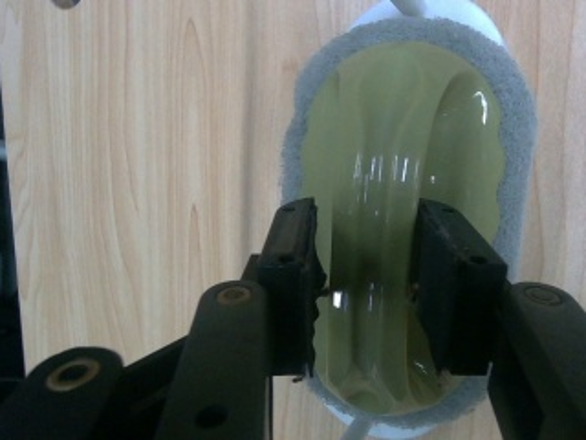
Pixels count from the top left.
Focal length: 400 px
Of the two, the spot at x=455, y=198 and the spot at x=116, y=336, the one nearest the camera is the spot at x=455, y=198.
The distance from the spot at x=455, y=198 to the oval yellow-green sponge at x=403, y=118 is 2.9 cm.
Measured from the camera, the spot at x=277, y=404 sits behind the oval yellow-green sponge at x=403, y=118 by 12.3 cm.
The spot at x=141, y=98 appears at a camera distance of 23.8 cm.
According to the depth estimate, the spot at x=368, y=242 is 9.5 cm from the camera.
